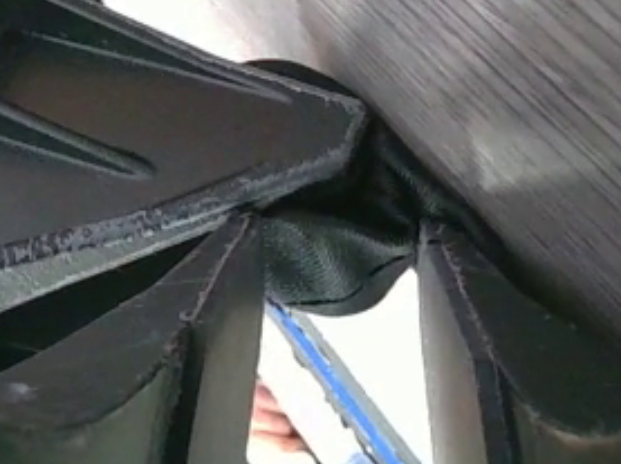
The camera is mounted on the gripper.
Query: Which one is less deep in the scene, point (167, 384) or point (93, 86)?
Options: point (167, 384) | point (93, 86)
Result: point (167, 384)
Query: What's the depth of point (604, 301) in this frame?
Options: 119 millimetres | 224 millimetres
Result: 119 millimetres
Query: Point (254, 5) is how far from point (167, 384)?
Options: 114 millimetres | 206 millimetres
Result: 114 millimetres
